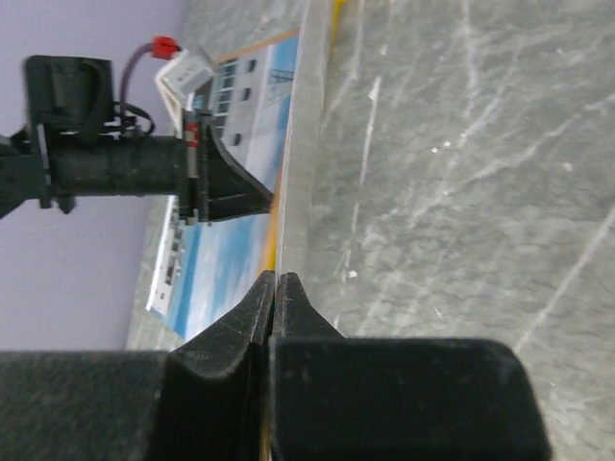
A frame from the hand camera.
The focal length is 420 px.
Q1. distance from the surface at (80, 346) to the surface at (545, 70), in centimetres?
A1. I'd say 78 cm.

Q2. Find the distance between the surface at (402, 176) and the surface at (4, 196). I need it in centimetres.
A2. roughly 31 cm

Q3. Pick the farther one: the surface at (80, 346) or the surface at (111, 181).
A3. The surface at (80, 346), I'd say.

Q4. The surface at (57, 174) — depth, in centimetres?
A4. Looks like 34 cm.

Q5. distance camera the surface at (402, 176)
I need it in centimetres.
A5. 34 cm.

